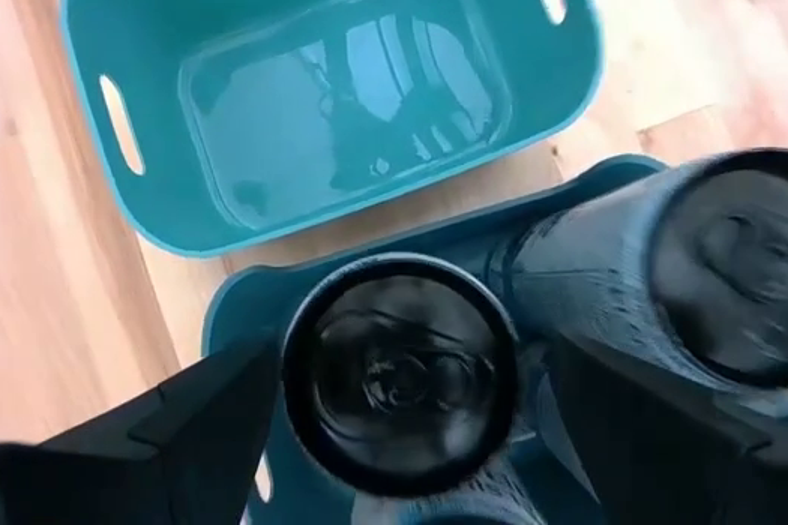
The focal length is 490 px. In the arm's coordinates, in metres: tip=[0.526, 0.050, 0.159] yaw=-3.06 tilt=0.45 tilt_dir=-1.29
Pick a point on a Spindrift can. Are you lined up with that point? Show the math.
Spindrift can: at (686, 270)
Spot straight below the gripper: (415, 340)
Error right in the picture ≈ 0.062 m
Error up in the picture ≈ 0.016 m
Picture right, in the arm's axes = (cos(yaw), sin(yaw)) = (cos(-3.06), sin(-3.06)) = (-0.997, -0.082)
Picture up, in the arm's axes = (-sin(yaw), cos(yaw)) = (0.082, -0.997)
Move = error right * picture right + error up * picture up = 0.062 * (-0.997, -0.082) + 0.016 * (0.082, -0.997) = (-0.061, -0.021) m
New position = tip + move = (0.526, 0.050) + (-0.061, -0.021) = (0.465, 0.029) m
Distance to move = sqrt((-0.061)^2 + (-0.021)^2) = 0.065 m
Lined up (within 0.02 m)? 0.065 >= 0.02, so no
